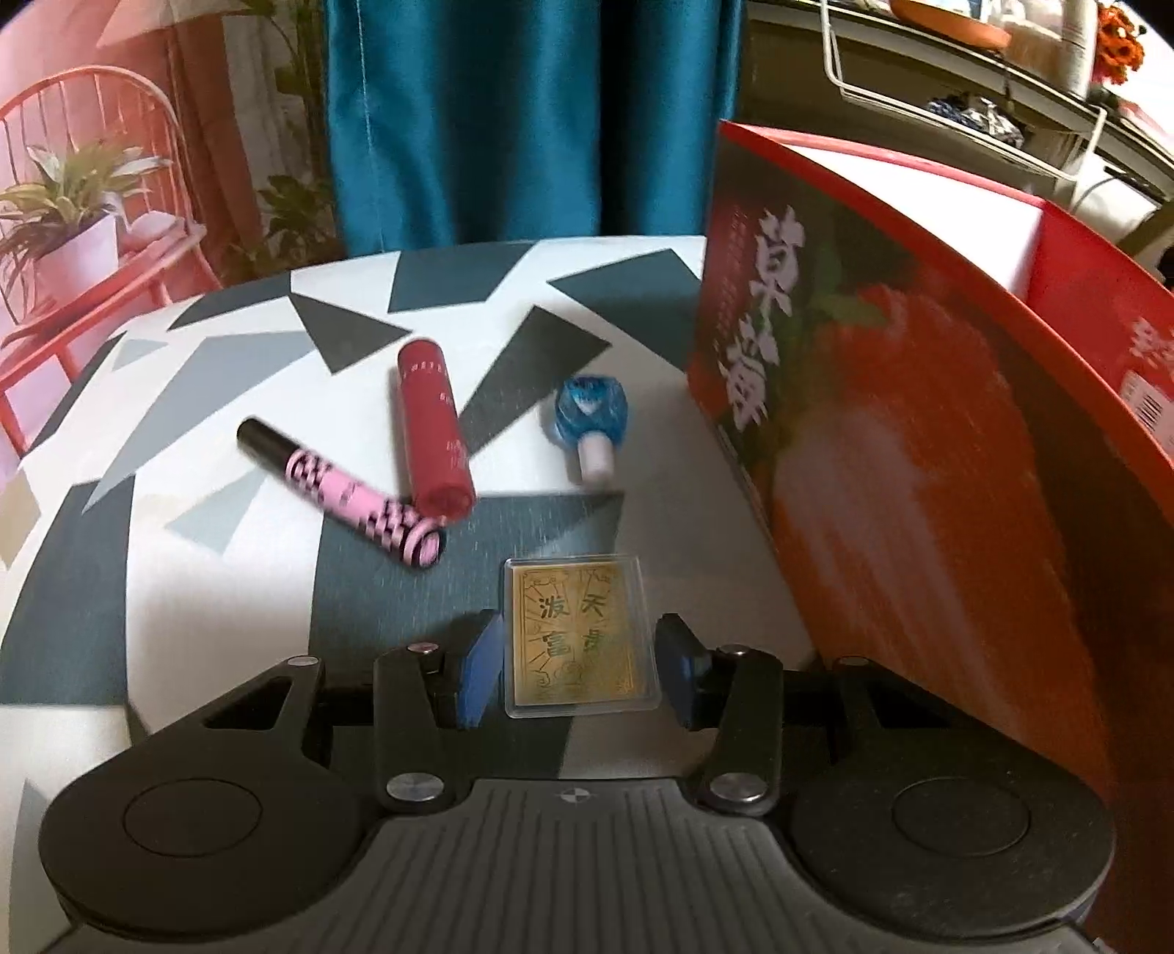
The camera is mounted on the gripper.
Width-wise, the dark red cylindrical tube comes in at 2.2 centimetres.
